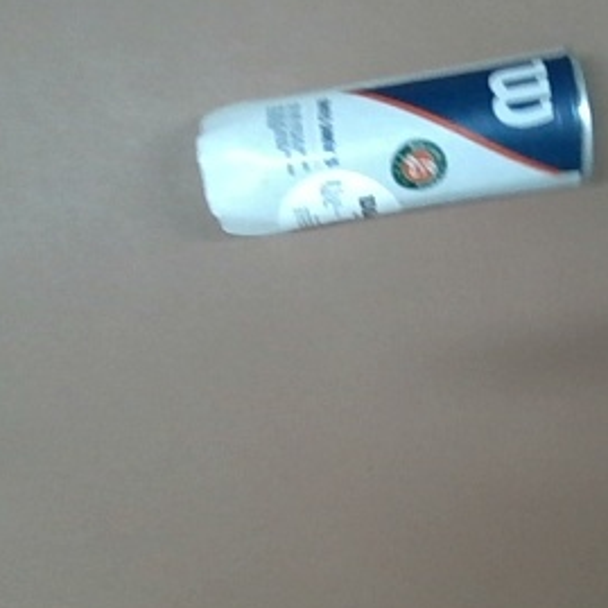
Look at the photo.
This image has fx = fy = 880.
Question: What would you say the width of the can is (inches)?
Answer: 2.8

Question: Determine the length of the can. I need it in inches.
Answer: 8.4

